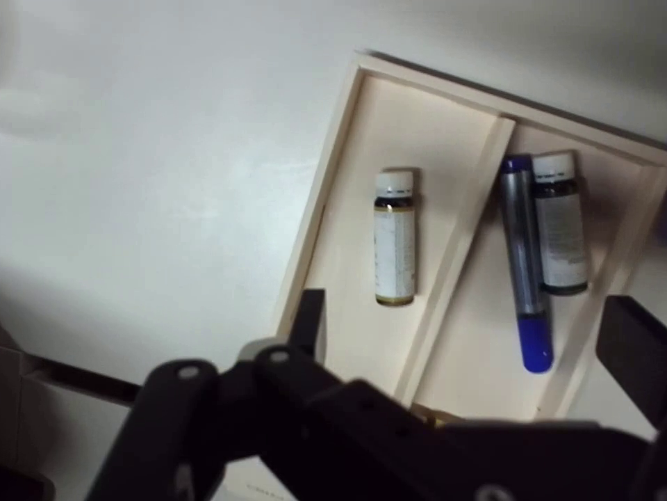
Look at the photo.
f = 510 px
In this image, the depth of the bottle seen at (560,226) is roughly 0.275 m.
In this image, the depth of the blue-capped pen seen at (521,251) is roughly 0.285 m.
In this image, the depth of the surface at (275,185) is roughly 0.326 m.
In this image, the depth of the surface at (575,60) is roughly 0.275 m.
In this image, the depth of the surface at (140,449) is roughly 0.088 m.
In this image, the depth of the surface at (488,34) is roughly 0.282 m.
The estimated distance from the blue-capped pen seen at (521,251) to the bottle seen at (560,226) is 0.025 m.
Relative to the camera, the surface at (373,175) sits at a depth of 0.309 m.
